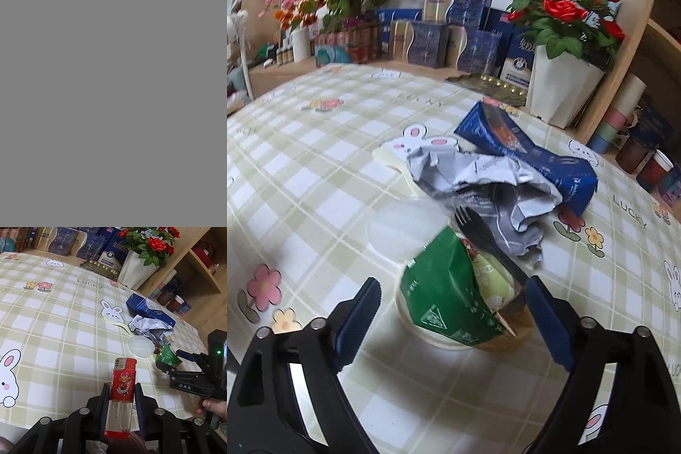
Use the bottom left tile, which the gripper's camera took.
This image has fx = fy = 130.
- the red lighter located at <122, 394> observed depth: 11.6 cm
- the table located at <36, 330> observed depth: 21.2 cm
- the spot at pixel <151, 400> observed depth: 9.1 cm
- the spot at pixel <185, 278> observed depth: 88.7 cm
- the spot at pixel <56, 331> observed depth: 23.3 cm
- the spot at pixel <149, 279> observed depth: 65.7 cm
